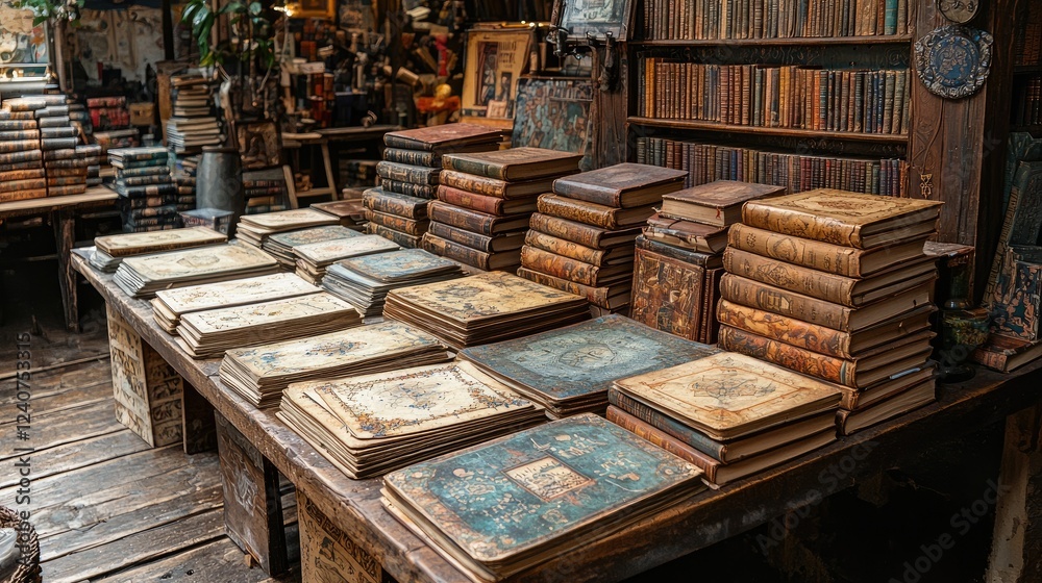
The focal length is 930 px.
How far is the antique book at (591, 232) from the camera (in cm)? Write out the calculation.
Edges: (529, 225), (633, 240)
Real size ≈ 31.2 cm
Size in pixels = √((633 - 529)² + (240 - 225)²) = 105 px
Distance = focal length · real size / size in pixels = 930 · 31.2 / 105 = 276.3 cm
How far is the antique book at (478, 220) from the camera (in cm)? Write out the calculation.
Edges: (428, 213), (527, 227)
Real size ≈ 34.3 cm
Size in pixels = √((527 - 428)² + (227 - 213)²) = 100 px
Distance = focal length · real size / size in pixels = 930 · 34.3 / 100 = 319.0 cm
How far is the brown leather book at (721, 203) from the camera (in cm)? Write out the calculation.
Edges: (664, 195), (783, 195)
Real size ≈ 31.6 cm
Size in pixels = 783 - 664 = 119 px
Distance = focal length · real size / size in pixels = 930 · 31.6 / 119 = 247.0 cm
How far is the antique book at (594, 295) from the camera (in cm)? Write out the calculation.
Edges: (517, 273), (631, 287)
Real size ≈ 34.0 cm
Size in pixels = √((631 - 517)² + (287 - 273)²) = 115 px
Distance = focal length · real size / size in pixels = 930 · 34.0 / 115 = 275.0 cm
